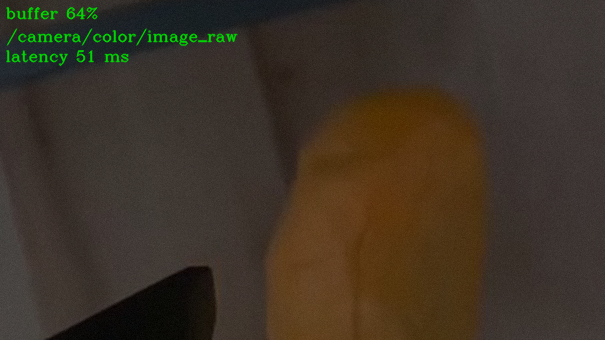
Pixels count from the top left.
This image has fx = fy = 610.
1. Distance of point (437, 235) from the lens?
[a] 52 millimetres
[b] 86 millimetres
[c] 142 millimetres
[c] 142 millimetres
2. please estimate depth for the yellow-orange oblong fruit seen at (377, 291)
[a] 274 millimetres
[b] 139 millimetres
[b] 139 millimetres
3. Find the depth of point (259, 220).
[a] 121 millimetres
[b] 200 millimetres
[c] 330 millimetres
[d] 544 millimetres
[b] 200 millimetres
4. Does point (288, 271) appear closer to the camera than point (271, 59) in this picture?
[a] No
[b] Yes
[b] Yes
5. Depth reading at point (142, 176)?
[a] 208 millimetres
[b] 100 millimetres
[a] 208 millimetres
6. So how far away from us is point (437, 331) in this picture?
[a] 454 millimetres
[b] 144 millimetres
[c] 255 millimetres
[b] 144 millimetres
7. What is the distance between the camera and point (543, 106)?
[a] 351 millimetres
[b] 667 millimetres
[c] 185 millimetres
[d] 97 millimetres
[c] 185 millimetres
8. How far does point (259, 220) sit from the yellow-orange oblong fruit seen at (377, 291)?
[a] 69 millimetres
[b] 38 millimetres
[a] 69 millimetres
